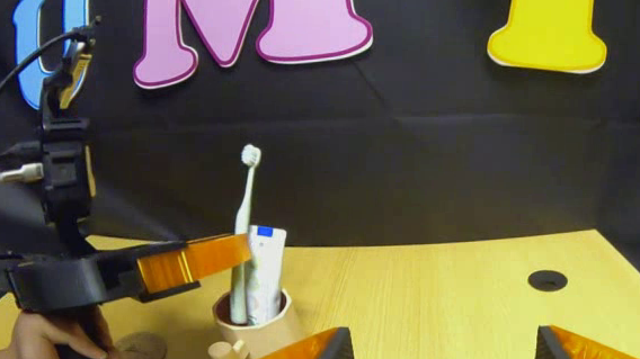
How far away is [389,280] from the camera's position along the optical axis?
1.572 ft

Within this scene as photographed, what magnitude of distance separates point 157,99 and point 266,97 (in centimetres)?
19.5

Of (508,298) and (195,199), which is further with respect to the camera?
(195,199)

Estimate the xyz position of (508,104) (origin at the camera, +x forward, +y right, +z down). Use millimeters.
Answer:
(428, 248, -118)

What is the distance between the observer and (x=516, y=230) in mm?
515

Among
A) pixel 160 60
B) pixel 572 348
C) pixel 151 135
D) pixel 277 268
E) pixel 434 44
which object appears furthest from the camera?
pixel 151 135

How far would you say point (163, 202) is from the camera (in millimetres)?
648

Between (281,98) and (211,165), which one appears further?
(211,165)

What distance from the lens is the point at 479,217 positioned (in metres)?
0.520

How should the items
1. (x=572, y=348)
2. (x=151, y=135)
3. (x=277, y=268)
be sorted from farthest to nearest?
(x=151, y=135), (x=277, y=268), (x=572, y=348)

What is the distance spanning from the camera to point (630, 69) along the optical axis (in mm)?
338

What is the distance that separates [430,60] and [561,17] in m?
0.189

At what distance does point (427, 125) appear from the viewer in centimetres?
47.0

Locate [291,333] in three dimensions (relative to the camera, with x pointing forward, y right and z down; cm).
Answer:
(31.7, -3.7, 16.3)

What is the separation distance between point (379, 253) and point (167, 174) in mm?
397

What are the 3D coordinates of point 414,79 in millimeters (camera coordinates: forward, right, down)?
(445, 118, -150)

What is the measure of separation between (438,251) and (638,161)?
36.1 centimetres

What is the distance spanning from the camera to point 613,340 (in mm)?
244

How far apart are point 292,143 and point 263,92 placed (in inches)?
3.66

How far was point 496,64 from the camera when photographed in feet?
1.341

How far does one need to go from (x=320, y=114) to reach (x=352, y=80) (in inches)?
2.71

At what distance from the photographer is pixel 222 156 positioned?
1.848 ft

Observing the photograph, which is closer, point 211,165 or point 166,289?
point 166,289
